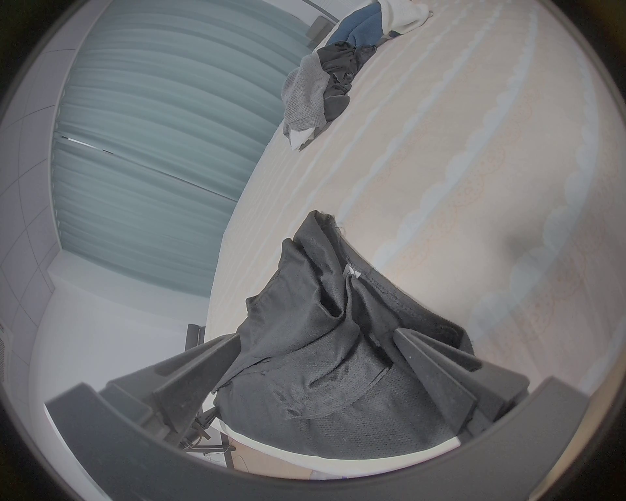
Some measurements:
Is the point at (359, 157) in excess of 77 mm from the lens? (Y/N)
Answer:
Y
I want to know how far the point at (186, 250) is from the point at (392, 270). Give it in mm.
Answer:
~2292 mm
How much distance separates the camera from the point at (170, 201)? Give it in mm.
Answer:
~1340 mm
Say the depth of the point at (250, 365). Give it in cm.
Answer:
~20.7 cm
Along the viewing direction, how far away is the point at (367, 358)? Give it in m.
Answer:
~0.094 m
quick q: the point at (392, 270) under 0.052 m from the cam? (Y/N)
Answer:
N
